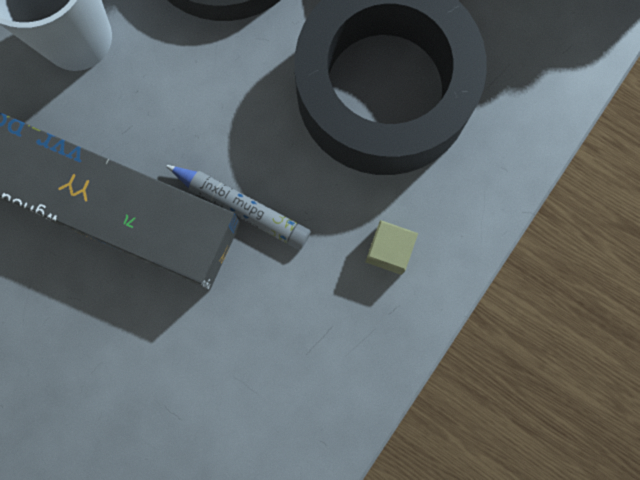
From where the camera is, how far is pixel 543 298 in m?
1.375

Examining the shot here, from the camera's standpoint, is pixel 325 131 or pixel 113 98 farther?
pixel 113 98

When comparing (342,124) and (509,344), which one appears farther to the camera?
(509,344)

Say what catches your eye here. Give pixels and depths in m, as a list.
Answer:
- block (391, 247): 0.498 m
- marker (243, 207): 0.513 m

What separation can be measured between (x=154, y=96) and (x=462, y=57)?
20.1 cm

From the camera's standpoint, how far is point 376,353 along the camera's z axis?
0.513 metres

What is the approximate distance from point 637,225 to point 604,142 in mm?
154

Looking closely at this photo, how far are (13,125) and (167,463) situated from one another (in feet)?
0.744

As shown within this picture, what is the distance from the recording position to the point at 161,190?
49.0 cm

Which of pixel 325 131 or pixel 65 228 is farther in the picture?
pixel 65 228

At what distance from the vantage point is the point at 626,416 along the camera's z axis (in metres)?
1.345

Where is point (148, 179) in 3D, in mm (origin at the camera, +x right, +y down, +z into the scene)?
(-103, -36, 491)

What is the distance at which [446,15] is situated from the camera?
0.496 meters

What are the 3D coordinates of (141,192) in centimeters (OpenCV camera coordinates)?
(-10.7, -2.8, 49.0)

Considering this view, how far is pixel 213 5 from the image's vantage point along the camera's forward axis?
0.523 metres

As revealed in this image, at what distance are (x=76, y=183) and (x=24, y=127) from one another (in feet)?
0.158

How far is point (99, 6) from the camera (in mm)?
495

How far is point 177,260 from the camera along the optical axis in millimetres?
484
